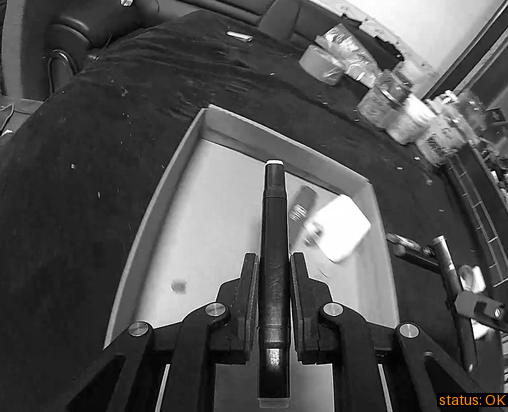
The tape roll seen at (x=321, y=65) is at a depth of 18.9 inches.
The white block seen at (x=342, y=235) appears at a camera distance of 8.5 inches.
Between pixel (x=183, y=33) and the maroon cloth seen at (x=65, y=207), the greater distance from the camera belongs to pixel (x=183, y=33).
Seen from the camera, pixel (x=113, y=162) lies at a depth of 7.3 inches.
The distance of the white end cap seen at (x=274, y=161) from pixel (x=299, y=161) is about 4.0 inches.
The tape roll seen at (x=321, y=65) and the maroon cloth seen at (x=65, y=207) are 21.3 inches apart.
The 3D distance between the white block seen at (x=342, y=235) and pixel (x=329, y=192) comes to 3.1 inches.
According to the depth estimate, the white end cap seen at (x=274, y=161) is 6.4 inches from the camera.
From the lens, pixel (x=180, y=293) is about 6.2 inches away.
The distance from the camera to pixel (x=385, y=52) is 48.1 inches.
